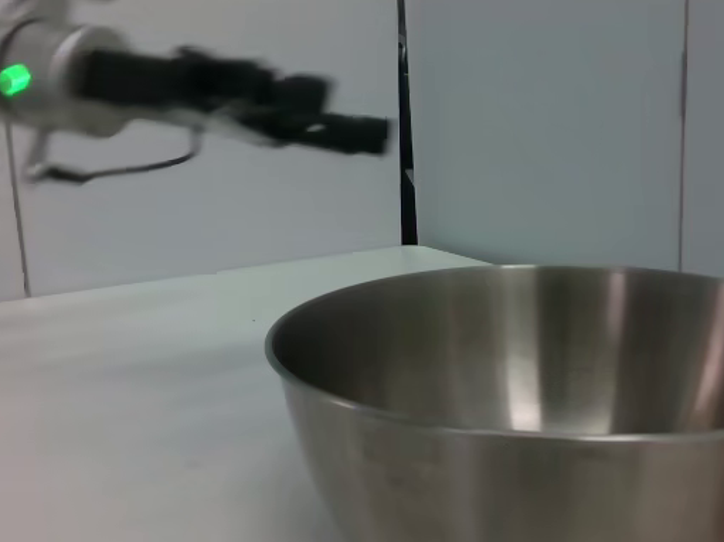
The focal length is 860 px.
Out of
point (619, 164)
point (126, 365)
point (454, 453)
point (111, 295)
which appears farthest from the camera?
point (111, 295)

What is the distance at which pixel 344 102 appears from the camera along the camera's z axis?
3.068 feet

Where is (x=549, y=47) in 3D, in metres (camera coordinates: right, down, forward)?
(0.171, -0.205, 0.774)

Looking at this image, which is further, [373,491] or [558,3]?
[558,3]

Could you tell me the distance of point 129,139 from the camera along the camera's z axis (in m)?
0.831

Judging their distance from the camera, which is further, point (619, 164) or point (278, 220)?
point (278, 220)

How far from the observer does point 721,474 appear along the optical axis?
0.240 m

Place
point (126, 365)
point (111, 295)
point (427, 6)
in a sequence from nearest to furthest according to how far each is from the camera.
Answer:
1. point (126, 365)
2. point (111, 295)
3. point (427, 6)

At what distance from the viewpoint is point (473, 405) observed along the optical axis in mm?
419

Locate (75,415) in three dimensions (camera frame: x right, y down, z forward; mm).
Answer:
(-167, 85, 519)

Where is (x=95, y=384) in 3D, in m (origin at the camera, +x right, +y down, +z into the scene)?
(-0.173, 0.074, 0.574)

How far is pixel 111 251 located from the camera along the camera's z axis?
84.8cm

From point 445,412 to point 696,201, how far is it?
34.6 cm

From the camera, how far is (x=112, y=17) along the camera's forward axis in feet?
2.629

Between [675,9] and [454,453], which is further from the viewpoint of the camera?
[675,9]

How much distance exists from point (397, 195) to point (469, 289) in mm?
583

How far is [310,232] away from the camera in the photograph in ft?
3.113

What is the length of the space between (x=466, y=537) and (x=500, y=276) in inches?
7.33

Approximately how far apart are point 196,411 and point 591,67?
44.7cm

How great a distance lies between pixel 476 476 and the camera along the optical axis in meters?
0.244

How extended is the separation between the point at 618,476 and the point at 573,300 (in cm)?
18.9

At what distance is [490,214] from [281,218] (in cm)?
22.5

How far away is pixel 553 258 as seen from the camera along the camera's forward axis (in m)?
0.818
